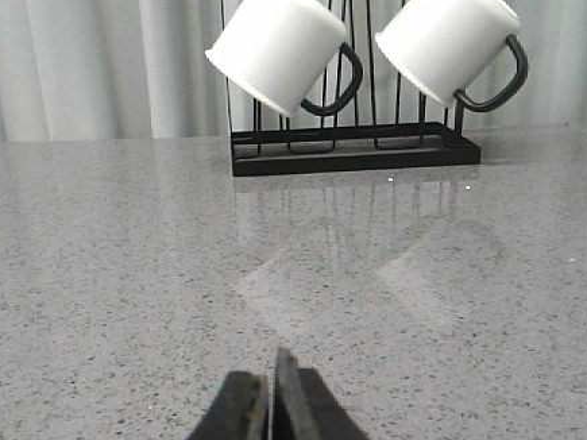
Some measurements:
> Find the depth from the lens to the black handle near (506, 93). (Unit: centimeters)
The distance between the lens and the black handle near (506, 93) is 54.5 cm.
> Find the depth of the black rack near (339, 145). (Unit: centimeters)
The distance between the lens and the black rack near (339, 145) is 69.5 cm.
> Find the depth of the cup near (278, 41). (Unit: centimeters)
The distance between the lens and the cup near (278, 41) is 51.9 cm.
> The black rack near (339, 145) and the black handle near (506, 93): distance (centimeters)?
A string stretched from the black rack near (339, 145) to the black handle near (506, 93) would measure 19.3 cm.
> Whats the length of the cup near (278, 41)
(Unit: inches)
The actual length of the cup near (278, 41) is close to 4.8 in.
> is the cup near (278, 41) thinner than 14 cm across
Yes.
